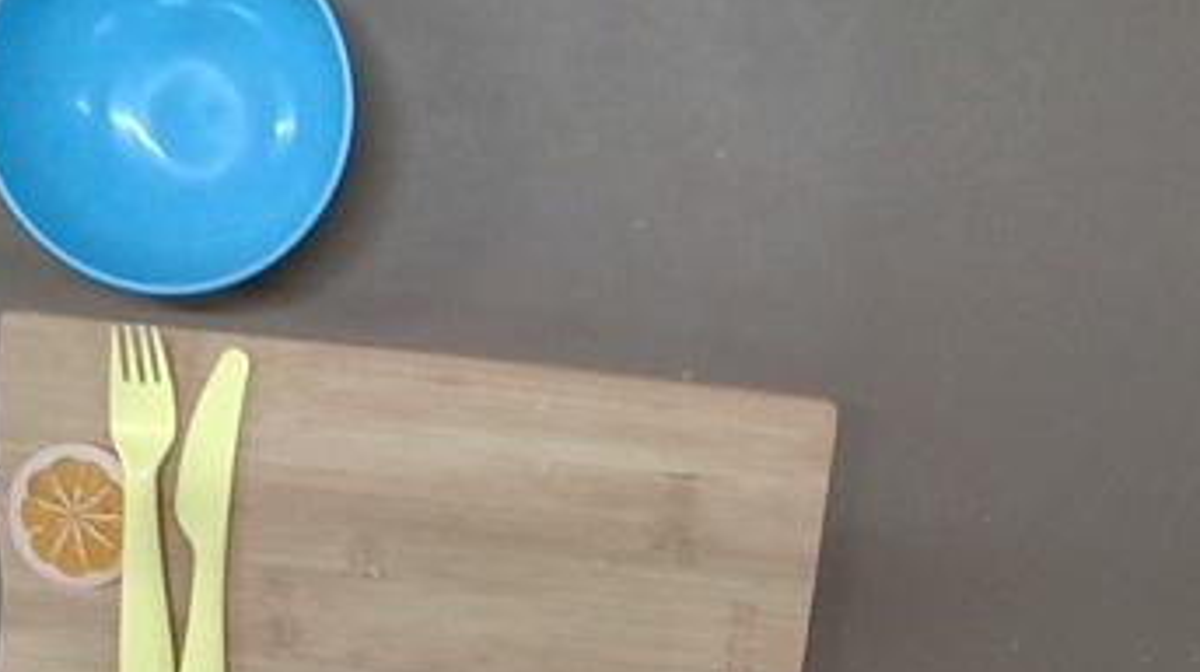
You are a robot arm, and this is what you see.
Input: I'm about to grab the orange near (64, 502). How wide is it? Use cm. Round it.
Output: Roughly 5 cm.
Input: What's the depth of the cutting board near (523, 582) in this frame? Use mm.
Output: Approximately 544 mm.
